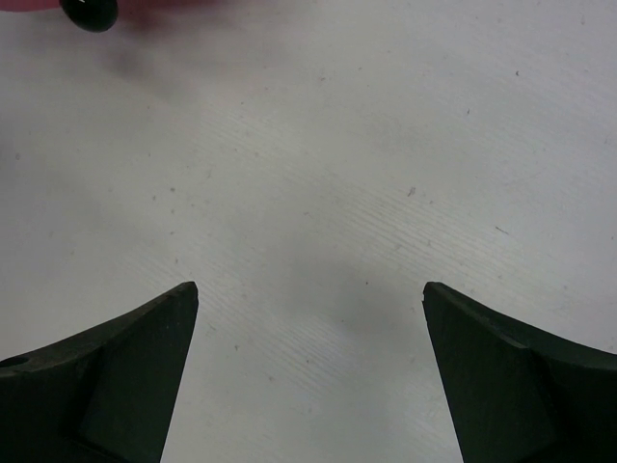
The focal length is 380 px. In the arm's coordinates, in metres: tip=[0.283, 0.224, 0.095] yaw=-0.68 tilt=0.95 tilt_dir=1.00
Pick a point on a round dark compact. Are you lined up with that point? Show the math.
Round dark compact: pixel (91, 14)
Going straight down, the gripper lands at: (333, 285)
Error right in the picture ≈ -0.135 m
Error up in the picture ≈ 0.161 m
Picture right, in the arm's axes = (cos(yaw), sin(yaw)) = (cos(-0.68), sin(-0.68)) = (0.778, -0.629)
Picture up, in the arm's axes = (-sin(yaw), cos(yaw)) = (0.629, 0.778)
Move = error right · picture right + error up · picture up = -0.135 · (0.778, -0.629) + 0.161 · (0.629, 0.778) = (-0.004, 0.210) m
Goal = tip + move = (0.283, 0.224) + (-0.004, 0.210) = (0.279, 0.434) m
Distance to move = √((-0.004)² + 0.210²) = 0.210 m
Lined up (within 0.02 m)? 0.210 ≥ 0.02, so no
